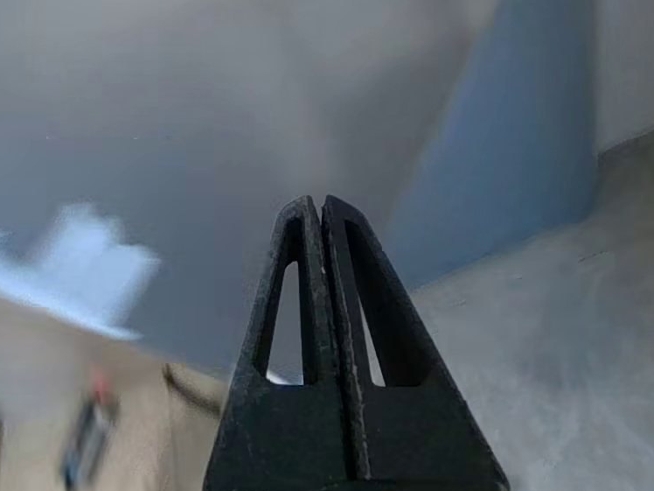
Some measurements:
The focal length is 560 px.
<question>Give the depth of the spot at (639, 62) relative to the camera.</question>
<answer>Approx. 39.8 in</answer>
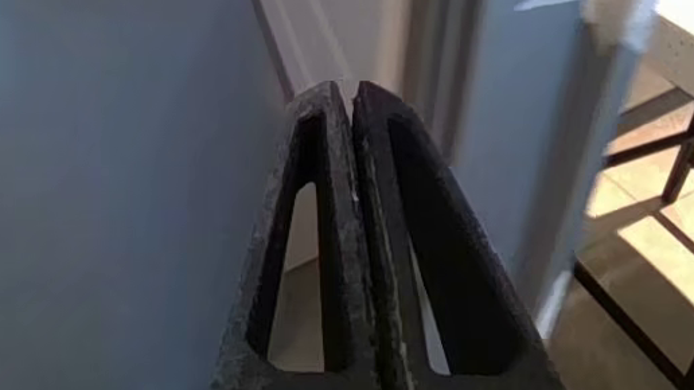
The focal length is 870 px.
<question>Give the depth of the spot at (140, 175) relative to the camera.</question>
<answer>Approx. 38.3 in</answer>
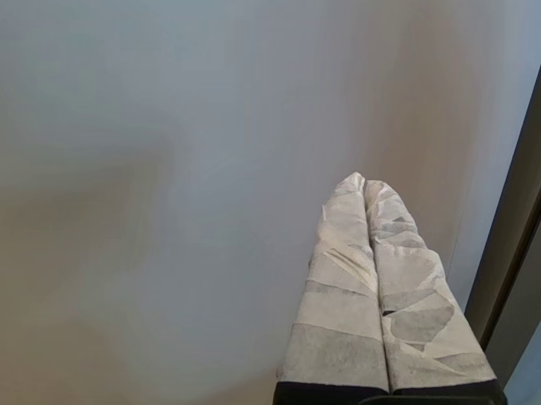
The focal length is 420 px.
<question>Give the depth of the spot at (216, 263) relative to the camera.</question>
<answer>Approx. 11.2 in</answer>
